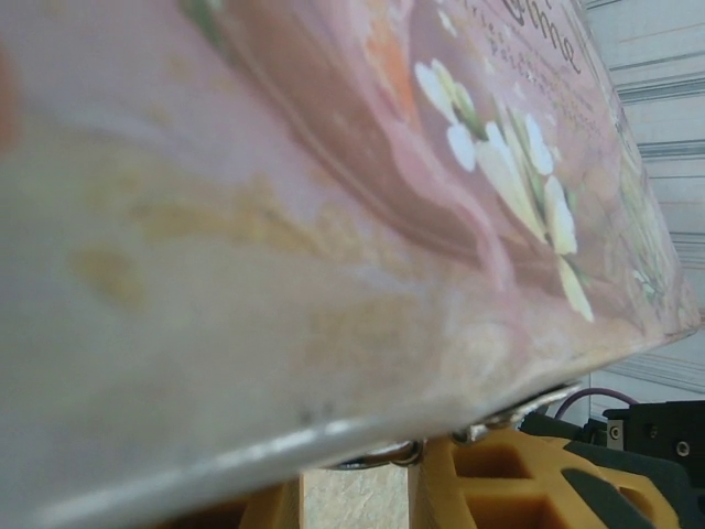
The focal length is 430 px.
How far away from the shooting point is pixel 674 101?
0.498m

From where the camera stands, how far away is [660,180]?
1.761 feet

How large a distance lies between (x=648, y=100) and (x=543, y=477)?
60.5cm

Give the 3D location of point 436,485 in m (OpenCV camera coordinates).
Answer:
(0.013, 0.032, 0.060)

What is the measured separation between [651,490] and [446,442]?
4.29 inches

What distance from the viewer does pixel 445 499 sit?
0.058 metres

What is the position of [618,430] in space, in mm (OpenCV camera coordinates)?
(111, 69, 174)

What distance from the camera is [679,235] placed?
54.8cm

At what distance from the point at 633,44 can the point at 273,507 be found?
24.89 inches

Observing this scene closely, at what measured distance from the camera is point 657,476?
13.5cm

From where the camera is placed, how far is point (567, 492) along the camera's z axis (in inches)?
2.37

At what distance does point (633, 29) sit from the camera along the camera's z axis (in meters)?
0.495

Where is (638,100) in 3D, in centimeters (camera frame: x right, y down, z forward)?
(35.4, -19.6, 51.8)

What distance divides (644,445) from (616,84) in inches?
20.37

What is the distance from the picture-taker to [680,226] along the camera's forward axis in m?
0.544

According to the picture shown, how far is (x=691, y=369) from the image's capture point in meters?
0.603

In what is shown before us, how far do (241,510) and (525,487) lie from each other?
39 millimetres
